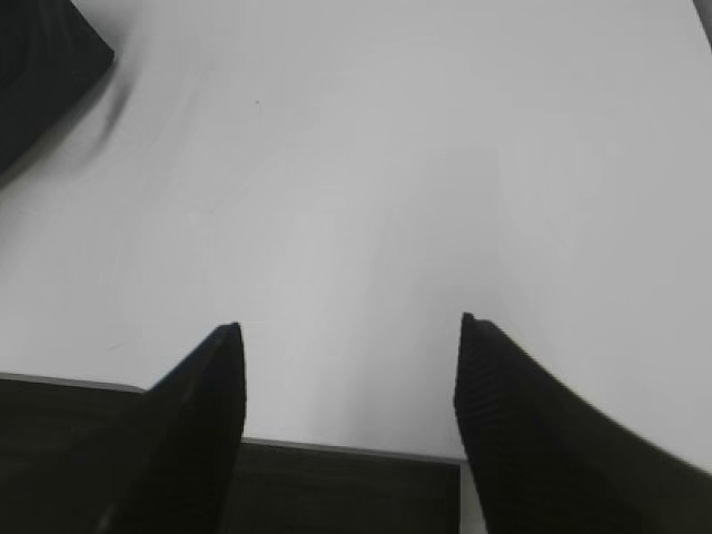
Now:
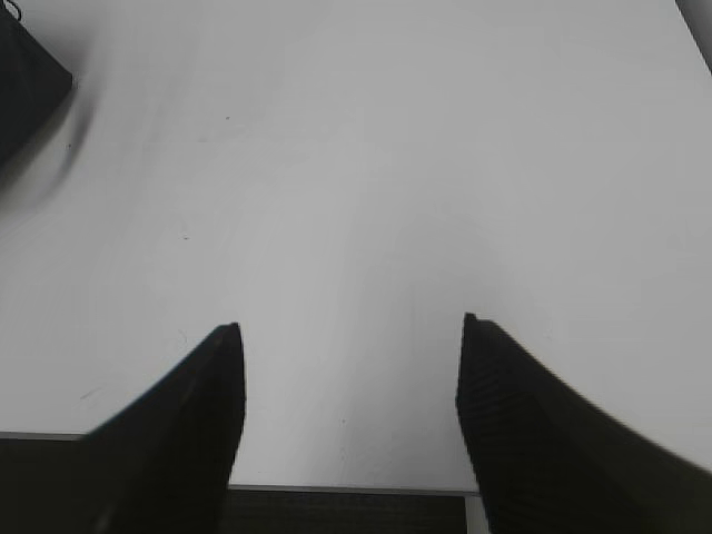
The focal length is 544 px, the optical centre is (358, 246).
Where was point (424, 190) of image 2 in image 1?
[441, 181]
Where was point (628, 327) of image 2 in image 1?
[626, 322]
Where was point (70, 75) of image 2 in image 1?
[112, 51]
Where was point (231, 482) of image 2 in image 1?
[246, 437]
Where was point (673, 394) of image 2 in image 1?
[664, 386]
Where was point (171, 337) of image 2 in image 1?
[196, 302]
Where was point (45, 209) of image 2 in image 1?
[83, 176]
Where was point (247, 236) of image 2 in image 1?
[271, 213]
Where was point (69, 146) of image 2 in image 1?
[108, 118]
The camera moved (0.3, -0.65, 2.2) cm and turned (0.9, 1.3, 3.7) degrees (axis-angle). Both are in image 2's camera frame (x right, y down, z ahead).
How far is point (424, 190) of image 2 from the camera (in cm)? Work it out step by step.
Same point in image 1: (441, 181)
Lens distortion: small
Corrected for the turn = (441, 181) rotated by (-0.9, -1.3, -3.7) degrees = (424, 185)
Shift in y = 185 - 190 = -5 px, too small to triangulate
Depth ~ 41.7 cm
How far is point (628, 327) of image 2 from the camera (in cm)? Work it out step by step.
Same point in image 1: (626, 322)
Lens distortion: small
Corrected for the turn = (626, 322) rotated by (-0.9, -1.3, -3.7) degrees = (616, 313)
Shift in y = 313 - 327 = -14 px
Pixels from centre = 313 - 246 = 67 px
Depth = (focal length * move down - pixels from centre * move ahead) / shift = (544 * (-0.65) - 67 * 2.2) / (-14) = (-353.6 - 147.4) / (-14) = -501 / (-14) = 35.8 cm
